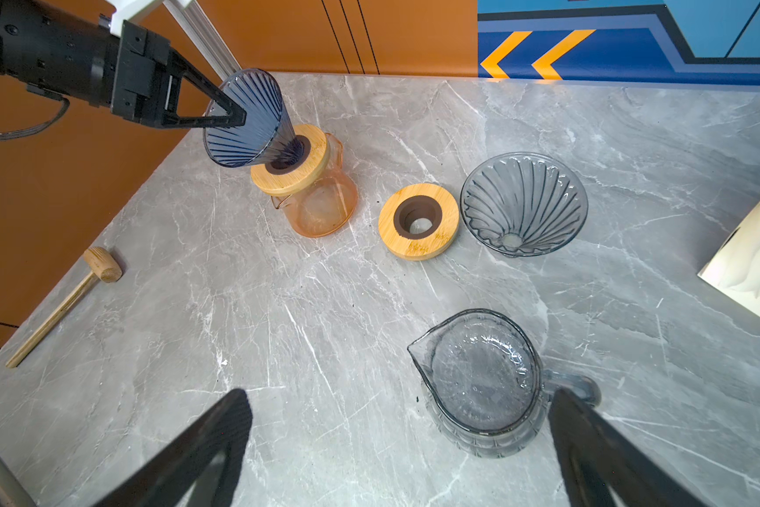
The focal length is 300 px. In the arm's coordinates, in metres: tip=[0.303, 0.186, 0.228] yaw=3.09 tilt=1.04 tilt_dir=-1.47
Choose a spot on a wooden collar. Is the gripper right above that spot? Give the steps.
Wooden collar: pixel (312, 158)
Where the gripper would land: (445, 417)
Error right in the image: about -0.133 m
Error up in the image: about 0.244 m
Image right, in the arm's axes = (cos(yaw), sin(yaw)) = (cos(3.09), sin(3.09)) = (-0.999, 0.052)
Image up, in the arm's axes = (-sin(yaw), cos(yaw)) = (-0.052, -0.999)
Move = error right * image right + error up * image up = -0.133 * (-0.999, 0.052) + 0.244 * (-0.052, -0.999) = (0.120, -0.251) m
Target = tip + move = (0.303, 0.186) + (0.120, -0.251) = (0.423, -0.065) m
Distance to move = sqrt(0.120^2 + (-0.251)^2) = 0.278 m
Lined up (within 0.02 m)? 0.278 >= 0.02, so no
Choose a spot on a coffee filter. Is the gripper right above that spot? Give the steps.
Coffee filter: pixel (252, 117)
Where the gripper would land: (445, 417)
Error right in the image: about -0.182 m
Error up in the image: about 0.265 m
Image right, in the arm's axes = (cos(yaw), sin(yaw)) = (cos(3.09), sin(3.09)) = (-0.999, 0.052)
Image up, in the arm's axes = (-sin(yaw), cos(yaw)) = (-0.052, -0.999)
Move = error right * image right + error up * image up = -0.182 * (-0.999, 0.052) + 0.265 * (-0.052, -0.999) = (0.168, -0.274) m
Target = tip + move = (0.303, 0.186) + (0.168, -0.274) = (0.471, -0.088) m
Distance to move = sqrt(0.168^2 + (-0.274)^2) = 0.321 m
Lined up (within 0.02 m)? 0.321 >= 0.02, so no
